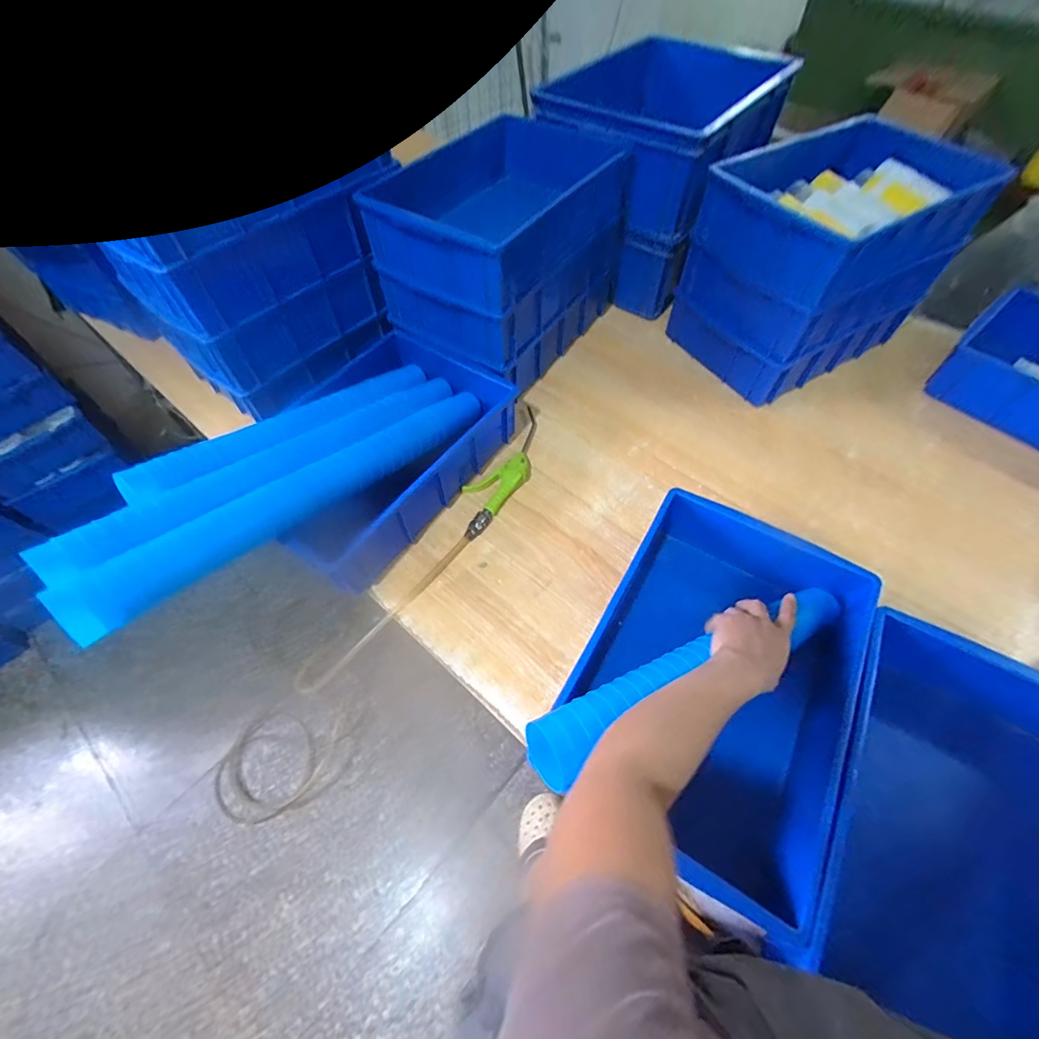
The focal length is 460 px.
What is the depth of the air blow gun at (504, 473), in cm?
77.7
